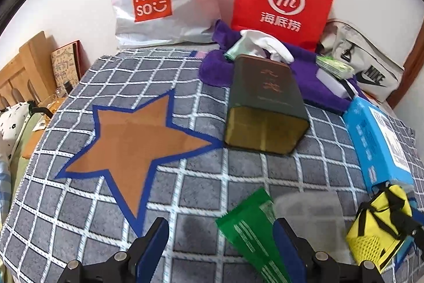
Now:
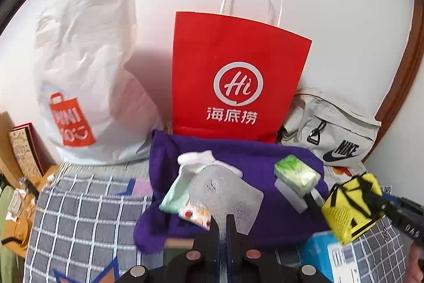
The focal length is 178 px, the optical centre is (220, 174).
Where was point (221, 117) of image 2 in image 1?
[272, 21]
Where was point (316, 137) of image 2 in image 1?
[347, 56]
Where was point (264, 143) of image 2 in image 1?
[306, 49]
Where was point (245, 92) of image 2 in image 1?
[292, 6]
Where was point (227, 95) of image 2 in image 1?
[278, 5]
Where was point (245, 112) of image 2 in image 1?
[291, 21]
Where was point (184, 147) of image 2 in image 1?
hidden
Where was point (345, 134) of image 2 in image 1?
[372, 60]
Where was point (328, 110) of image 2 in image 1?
[357, 37]
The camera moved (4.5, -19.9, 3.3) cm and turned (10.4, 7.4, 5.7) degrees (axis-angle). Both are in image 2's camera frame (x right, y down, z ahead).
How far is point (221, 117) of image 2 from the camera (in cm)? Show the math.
In image 1: (272, 21)
Lens distortion: too large to triangulate
Estimated depth ≈ 32.8 cm
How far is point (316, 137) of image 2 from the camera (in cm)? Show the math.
In image 1: (347, 56)
Lens distortion: too large to triangulate
Estimated depth ≈ 37.1 cm
